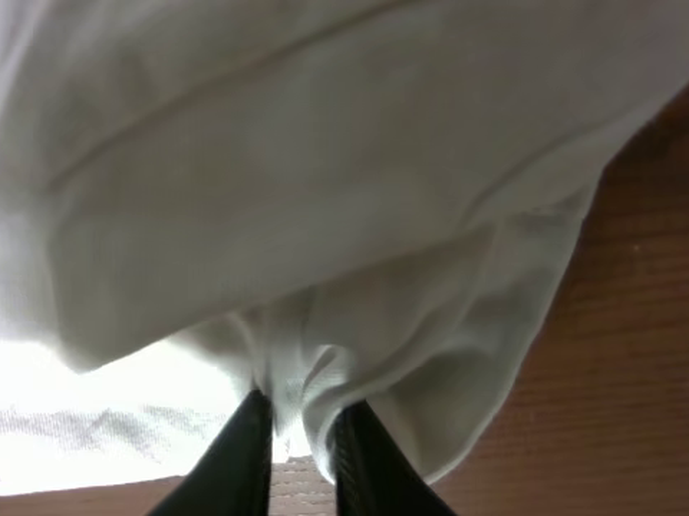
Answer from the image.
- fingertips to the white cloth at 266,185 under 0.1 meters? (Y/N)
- Y
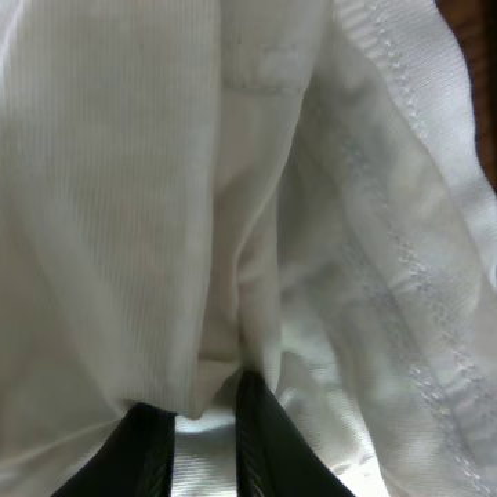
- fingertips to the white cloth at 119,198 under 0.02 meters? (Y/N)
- N
